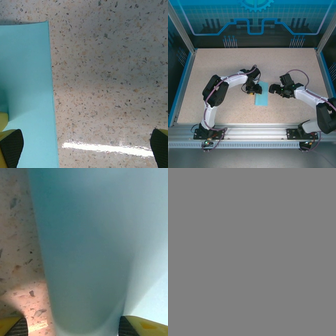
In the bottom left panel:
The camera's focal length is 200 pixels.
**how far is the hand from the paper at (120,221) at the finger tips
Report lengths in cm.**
The paper at (120,221) is located 5.2 cm from the end effector's fingertips.

